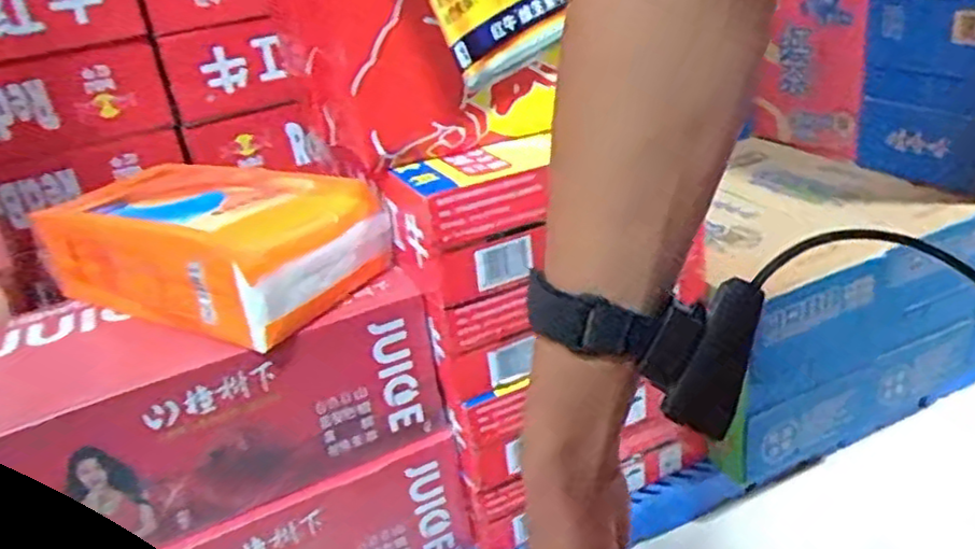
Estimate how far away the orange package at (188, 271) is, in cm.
66.5
